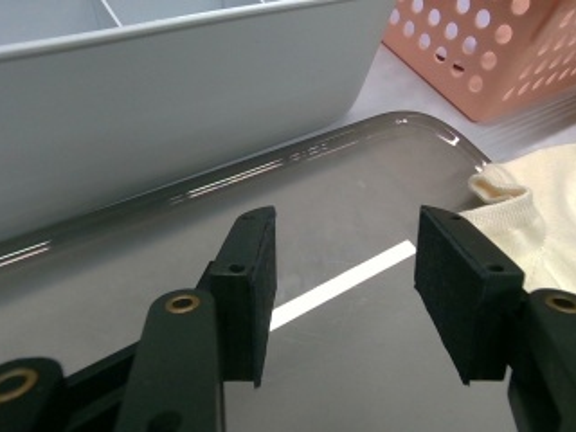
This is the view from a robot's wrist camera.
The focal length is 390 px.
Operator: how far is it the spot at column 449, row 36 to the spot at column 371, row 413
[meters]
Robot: Roughly 0.206m.
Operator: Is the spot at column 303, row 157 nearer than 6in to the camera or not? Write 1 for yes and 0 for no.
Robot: 0
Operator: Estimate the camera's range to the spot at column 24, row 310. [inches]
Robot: It's roughly 5.3in from the lens.
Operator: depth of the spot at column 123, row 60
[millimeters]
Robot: 112mm, roughly.
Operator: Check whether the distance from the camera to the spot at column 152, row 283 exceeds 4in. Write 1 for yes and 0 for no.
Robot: 1
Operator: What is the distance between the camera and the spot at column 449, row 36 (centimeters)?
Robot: Roughly 22.2cm.
